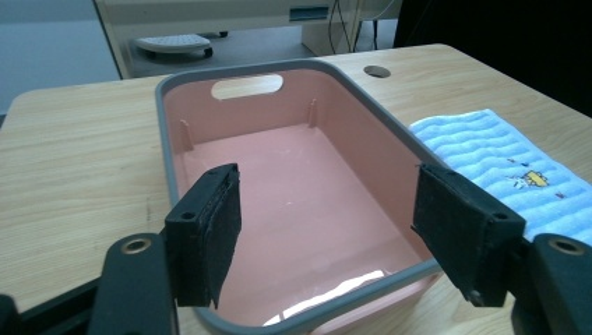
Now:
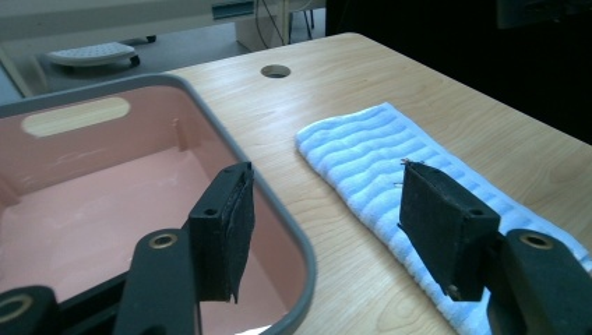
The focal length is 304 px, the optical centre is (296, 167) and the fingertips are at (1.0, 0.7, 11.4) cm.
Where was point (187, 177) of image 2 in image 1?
[318, 150]
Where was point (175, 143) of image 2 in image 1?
[305, 120]
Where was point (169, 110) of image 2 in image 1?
[311, 91]
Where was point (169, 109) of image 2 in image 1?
[312, 90]
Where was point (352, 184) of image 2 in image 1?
[466, 173]
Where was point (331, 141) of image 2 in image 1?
[442, 136]
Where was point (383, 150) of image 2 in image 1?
[490, 148]
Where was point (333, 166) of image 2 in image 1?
[447, 156]
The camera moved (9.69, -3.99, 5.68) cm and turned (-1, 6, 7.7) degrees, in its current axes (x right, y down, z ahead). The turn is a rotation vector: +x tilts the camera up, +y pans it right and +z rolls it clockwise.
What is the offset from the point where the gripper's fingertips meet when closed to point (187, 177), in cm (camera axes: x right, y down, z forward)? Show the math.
Match in image 1: (318, 150)
Lens distortion: small
Without the rotation = (318, 150) rotated by (1, -6, -7.7) degrees = (283, 144)
Disparity in x = 283 - 187 = 96 px
Pixels from centre = 283 - 296 = -13 px
Depth = (focal length * move right - pixels from centre * move ahead) / disparity = (304 * 9.69 - (-13) * 5.68) / 96 = (2945.76 - (-73.84)) / 96 = 3019.6 / 96 = 31.5 cm
Right of the camera = (x - centre x) * depth / focal length = (187 - 296) * 31.5 / 304 = -11.3 cm
Down from the camera = (y - centre y) * depth / focal length = (177 - 167) * 31.5 / 304 = 1.0 cm
From the fingertips = (right, down, depth) - fingertips = (-11.3, 1.0, 31.5) - (1.0, 0.7, 11.4) = (-12.3, 0.3, 20.1) cm
Would closing now pinch that exact spot? no
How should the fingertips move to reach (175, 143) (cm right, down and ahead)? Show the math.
Match in image 1: (305, 120)
Lens distortion: small
Without the rotation = (305, 120) rotated by (1, -6, -7.7) degrees = (266, 116)
Disparity in x = 266 - 175 = 91 px
Pixels from centre = 266 - 296 = -30 px
Depth = (focal length * move right - pixels from centre * move ahead) / disparity = (304 * 9.69 - (-30) * 5.68) / 91 = (2945.76 - (-170.4)) / 91 = 3116.16 / 91 = 34.2 cm
Right of the camera = (x - centre x) * depth / focal length = (175 - 296) * 34.2 / 304 = -13.6 cm
Down from the camera = (y - centre y) * depth / focal length = (143 - 167) * 34.2 / 304 = -2.7 cm
From the fingertips = (right, down, depth) - fingertips = (-13.6, -2.7, 34.2) - (1.0, 0.7, 11.4) = (-14.6, -3.4, 22.8) cm
Would closing now pinch that exact spot? no
